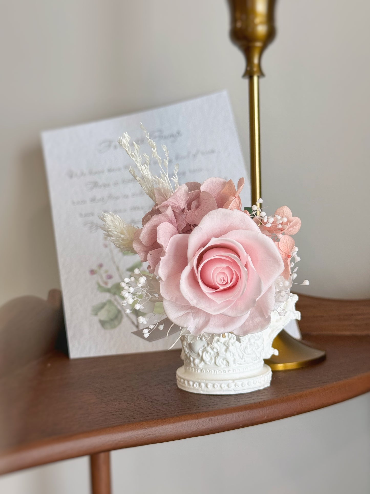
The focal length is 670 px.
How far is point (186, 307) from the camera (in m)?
0.337
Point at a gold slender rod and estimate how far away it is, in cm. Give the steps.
Position in the image: (255, 138)
Edge pixels: (253, 75), (257, 205)
Apparent span = √((257 − 253)² + (205 − 75)²) = 130 px
Real span ≈ 8.3 cm
Depth = focal length × real span ÷ apparent span = 670 × 8.3 ÷ 130 = 42.8 cm
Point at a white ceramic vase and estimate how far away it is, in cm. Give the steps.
Position in the image: (232, 359)
Edge pixels: (179, 386), (299, 318)
Apparent span = √((299 − 179)² + (386 − 318)²) = 138 px
Real span ≈ 7.7 cm
Depth = focal length × real span ÷ apparent span = 670 × 7.7 ÷ 138 = 37.4 cm
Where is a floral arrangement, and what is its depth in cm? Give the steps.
Position in the image: (203, 254)
Edge pixels: (119, 142), (283, 314)
Apparent span = √((283 − 119)² + (314 − 142)²) = 238 px
Real span ≈ 12.0 cm
Depth = focal length × real span ÷ apparent span = 670 × 12.0 ÷ 238 = 33.8 cm
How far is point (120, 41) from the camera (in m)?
0.522
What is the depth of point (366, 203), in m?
0.490
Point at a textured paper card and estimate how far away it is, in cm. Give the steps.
Position in the image: (119, 192)
Edge pixels: (69, 354), (172, 106)
Apparent span = √((172 − 69)² + (354 − 106)²) = 269 px
Real span ≈ 20.0 cm
Depth = focal length × real span ÷ apparent span = 670 × 20.0 ÷ 269 = 49.8 cm
